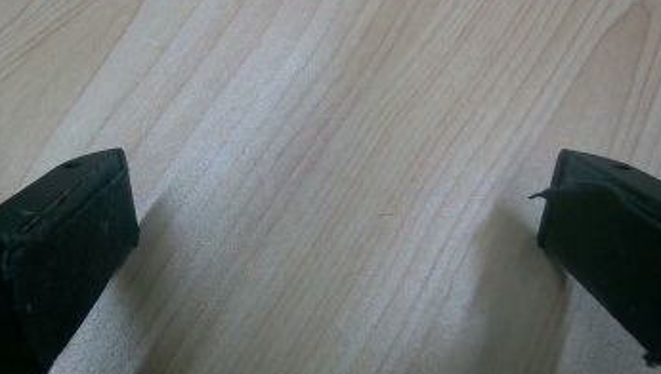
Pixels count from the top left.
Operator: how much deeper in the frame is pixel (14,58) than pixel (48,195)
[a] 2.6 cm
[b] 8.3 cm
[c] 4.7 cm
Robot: c
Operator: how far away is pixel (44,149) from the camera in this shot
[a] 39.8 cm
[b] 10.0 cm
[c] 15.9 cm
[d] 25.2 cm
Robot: b
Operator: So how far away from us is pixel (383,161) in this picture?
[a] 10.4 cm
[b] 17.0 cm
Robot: a
